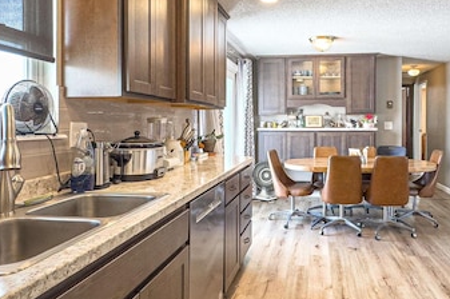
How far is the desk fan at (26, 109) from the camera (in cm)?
157.3
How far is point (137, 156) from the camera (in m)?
2.049
